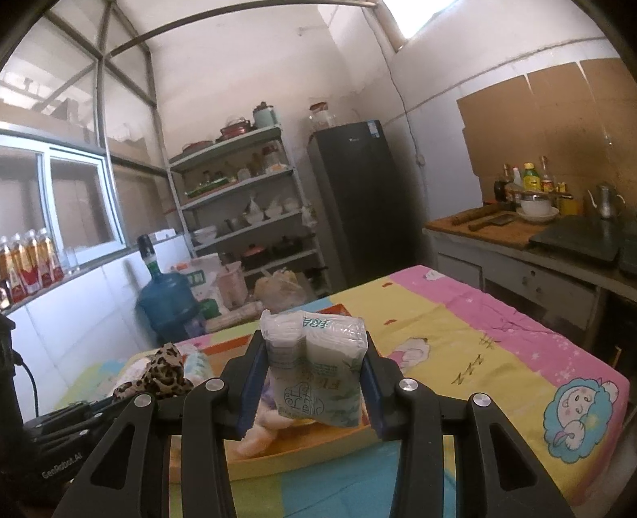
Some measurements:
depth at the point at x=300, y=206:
2.0 m
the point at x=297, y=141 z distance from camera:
2.2 m
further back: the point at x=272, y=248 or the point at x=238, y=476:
the point at x=272, y=248
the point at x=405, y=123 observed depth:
1.7 m
